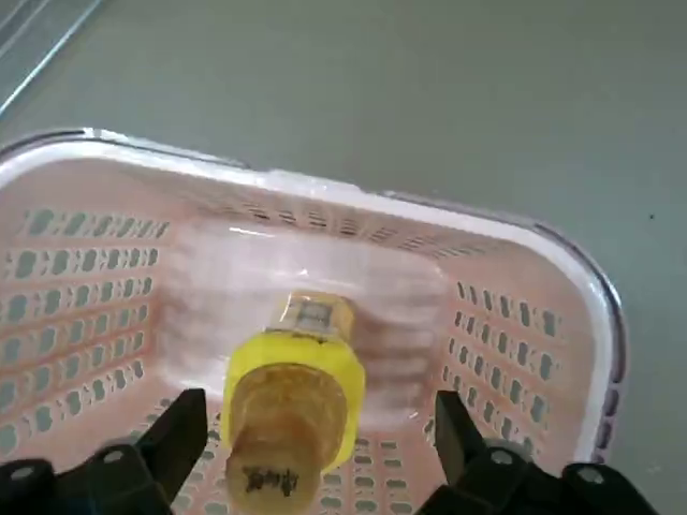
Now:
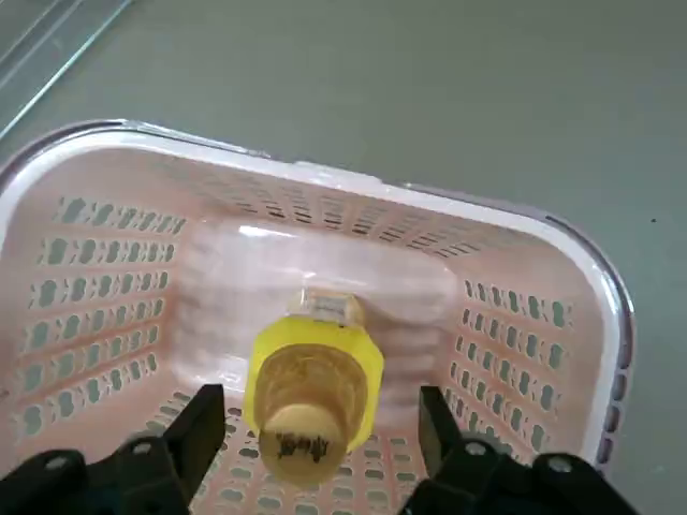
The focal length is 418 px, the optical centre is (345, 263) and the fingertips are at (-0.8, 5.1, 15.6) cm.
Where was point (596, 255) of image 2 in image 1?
[588, 267]
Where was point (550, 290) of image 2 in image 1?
[540, 298]
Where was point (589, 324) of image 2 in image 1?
[580, 337]
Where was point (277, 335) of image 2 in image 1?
[253, 353]
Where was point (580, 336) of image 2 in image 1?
[570, 348]
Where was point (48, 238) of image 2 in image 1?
[15, 252]
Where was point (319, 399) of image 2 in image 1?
[291, 427]
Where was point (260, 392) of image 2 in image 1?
[234, 413]
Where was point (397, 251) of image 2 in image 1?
[387, 252]
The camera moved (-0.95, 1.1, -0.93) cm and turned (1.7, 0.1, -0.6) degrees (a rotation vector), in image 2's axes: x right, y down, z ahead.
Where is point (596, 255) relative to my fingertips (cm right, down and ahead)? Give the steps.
Match in image 1: (588, 267)
Lens distortion: small
Corrected for the turn = (588, 267) rotated by (-1.7, -0.1, 0.6) degrees = (587, 282)
Parallax in y = 282 - 255 = 27 px
Pixels from centre = 282 - 263 = 19 px
Depth = (focal length * move down - pixels from centre * move ahead) / parallax = (418 * 1.1 - 19 * (-0.93)) / 27 = (459.8 - (-17.67)) / 27 = 477.47 / 27 = 17.7 cm
Right of the camera = (x - centre x) * depth / focal length = (596 - 345) * 17.7 / 418 = 10.6 cm
Down from the camera = (y - centre y) * depth / focal length = (255 - 263) * 17.7 / 418 = -0.3 cm
Offset = (right, down, depth) - fingertips = (10.6, -0.3, 17.7) - (-0.8, 5.1, 15.6) = (11.4, -5.4, 2.1) cm
Between the fingers? no
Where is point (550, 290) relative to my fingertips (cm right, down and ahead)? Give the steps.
Match in image 1: (540, 298)
Lens distortion: small
Corrected for the turn = (540, 298) rotated by (-1.7, -0.1, 0.6) degrees = (539, 313)
Parallax in y = 313 - 290 = 23 px
Pixels from centre = 313 - 263 = 50 px
Depth = (focal length * move down - pixels from centre * move ahead) / parallax = (418 * 1.1 - 50 * (-0.93)) / 23 = (459.8 - (-46.5)) / 23 = 506.3 / 23 = 22.0 cm
Right of the camera = (x - centre x) * depth / focal length = (550 - 345) * 22.0 / 418 = 10.8 cm
Down from the camera = (y - centre y) * depth / focal length = (290 - 263) * 22.0 / 418 = 1.4 cm
Offset = (right, down, depth) - fingertips = (10.8, 1.4, 22.0) - (-0.8, 5.1, 15.6) = (11.6, -3.7, 6.4) cm
Between the fingers? no
